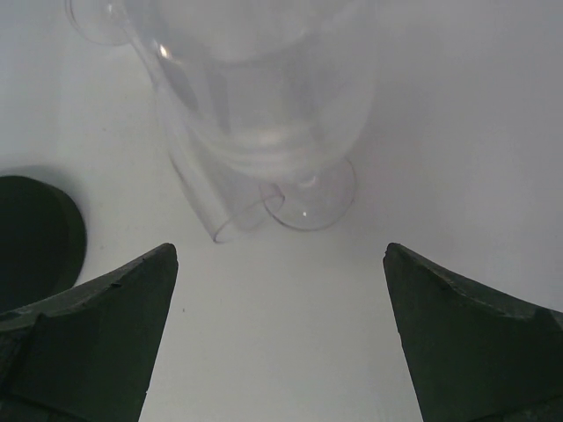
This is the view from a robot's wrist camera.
Query: Pixel (537,322) or pixel (316,89), which one's closer?
Result: Pixel (537,322)
Query: between pixel (141,294) and pixel (234,404) which is further from camera
Result: Pixel (234,404)
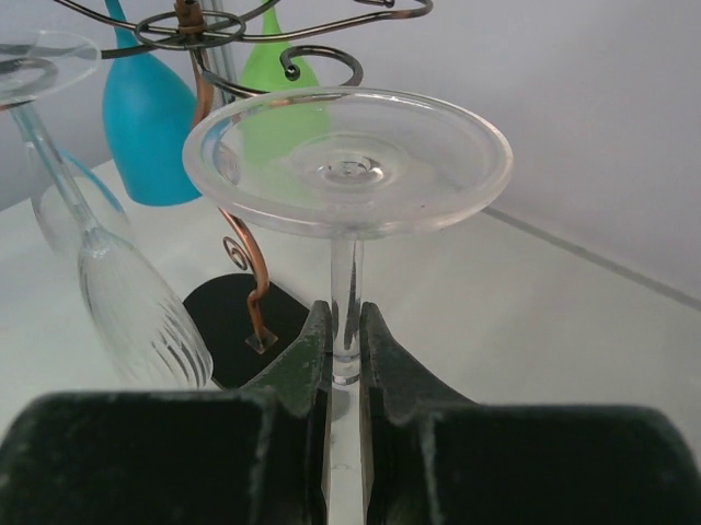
Query: Pixel (255,165) or pixel (294,241), which one's closer?
Result: Pixel (255,165)
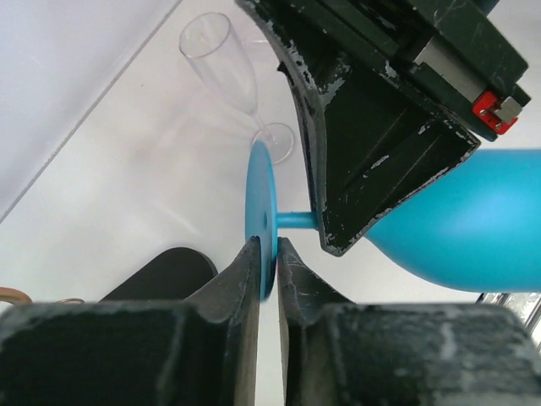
Query: Pixel (193,94) or pixel (508,35), which one's closer?
Result: Pixel (508,35)
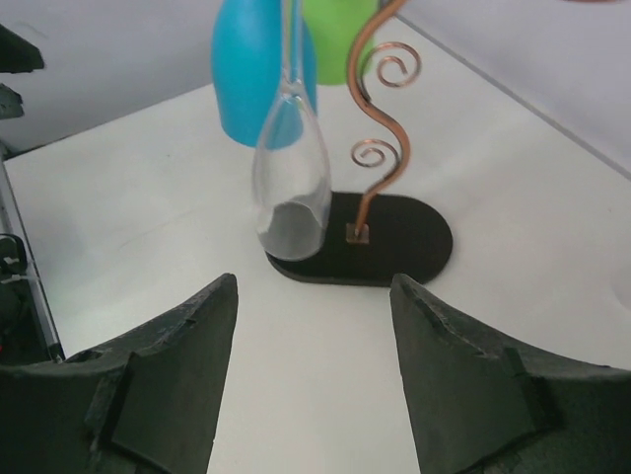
Query: Pixel (171,91) or pixel (187,364), which one's closer?
Result: Pixel (187,364)
